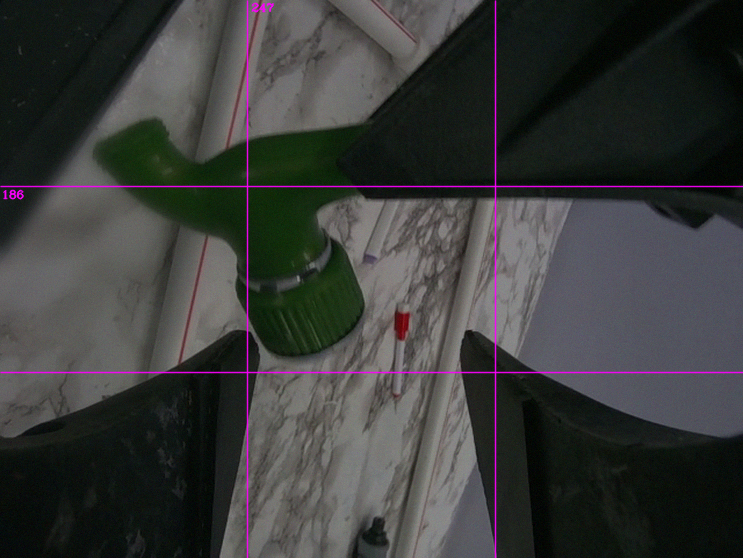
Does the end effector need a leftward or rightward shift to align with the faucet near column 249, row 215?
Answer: Left
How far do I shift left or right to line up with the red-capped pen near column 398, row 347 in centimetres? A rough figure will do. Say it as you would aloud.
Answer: Right three centimetres
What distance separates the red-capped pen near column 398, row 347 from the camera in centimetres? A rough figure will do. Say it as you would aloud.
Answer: Fifty-three centimetres
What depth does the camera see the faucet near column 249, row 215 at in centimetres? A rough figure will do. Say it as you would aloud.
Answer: Twelve centimetres
